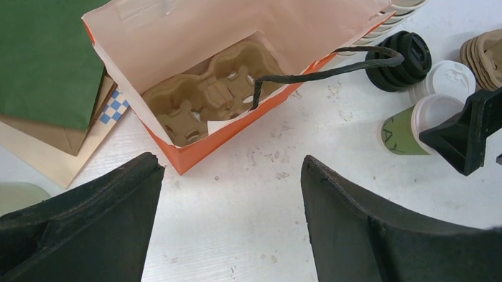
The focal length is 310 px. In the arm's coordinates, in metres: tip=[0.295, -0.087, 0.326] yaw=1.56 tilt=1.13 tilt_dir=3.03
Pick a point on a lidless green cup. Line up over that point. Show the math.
Lidless green cup: at (438, 107)
Going straight down, the gripper lands at: (192, 185)
Error right in the image ≈ 0.324 m
Error up in the image ≈ 0.106 m
Image right, in the arm's axes = (cos(yaw), sin(yaw)) = (cos(1.56), sin(1.56)) = (0.011, 1.000)
Image up, in the arm's axes = (-sin(yaw), cos(yaw)) = (-1.000, 0.011)
Move = error right · image right + error up · image up = 0.324 · (0.011, 1.000) + 0.106 · (-1.000, 0.011) = (-0.102, 0.325) m
New position = tip + move = (0.295, -0.087) + (-0.102, 0.325) = (0.193, 0.238) m
Length of the move = √((-0.102)² + 0.325²) = 0.341 m
Lined up before moving (within 0.02 m)? 0.341 ≥ 0.02, so no
